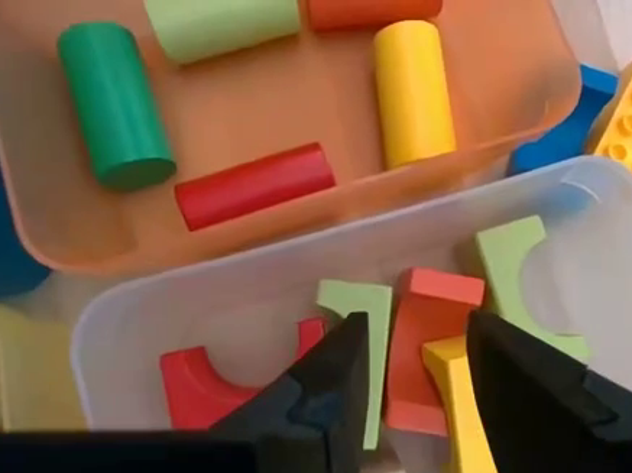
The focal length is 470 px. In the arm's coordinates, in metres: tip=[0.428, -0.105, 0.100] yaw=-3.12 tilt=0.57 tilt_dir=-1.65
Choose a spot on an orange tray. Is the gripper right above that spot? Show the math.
Orange tray: pixel (262, 100)
Where the gripper would land: (383, 349)
Offset right in the picture ≈ -0.055 m
Offset up in the picture ≈ 0.112 m
Picture right, in the arm's axes = (cos(yaw), sin(yaw)) = (cos(-3.12), sin(-3.12)) = (-1.000, -0.022)
Picture up, in the arm's axes = (-sin(yaw), cos(yaw)) = (0.022, -1.000)
Move = offset right × picture right + offset up × picture up = -0.055 × (-1.000, -0.022) + 0.112 × (0.022, -1.000) = (0.057, -0.111) m
New position = tip + move = (0.428, -0.105) + (0.057, -0.111) = (0.485, -0.216) m
Length of the move = √(0.057² + (-0.111)²) = 0.125 m
Lined up (within 0.02 m)? 0.125 ≥ 0.02, so no
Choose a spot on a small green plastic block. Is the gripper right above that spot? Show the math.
Small green plastic block: pixel (346, 297)
Where the gripper would land: (383, 349)
Offset right in the picture ≈ -0.016 m
Offset up in the picture ≈ 0.019 m
Picture right, in the arm's axes = (cos(yaw), sin(yaw)) = (cos(-3.12), sin(-3.12)) = (-1.000, -0.022)
Picture up, in the arm's axes = (-sin(yaw), cos(yaw)) = (0.022, -1.000)
Move = offset right × picture right + offset up × picture up = -0.016 × (-1.000, -0.022) + 0.019 × (0.022, -1.000) = (0.016, -0.019) m
New position = tip + move = (0.428, -0.105) + (0.016, -0.019) = (0.444, -0.124) m
Length of the move = √(0.016² + (-0.019)²) = 0.025 m
Lined up (within 0.02 m)? 0.025 ≥ 0.02, so no
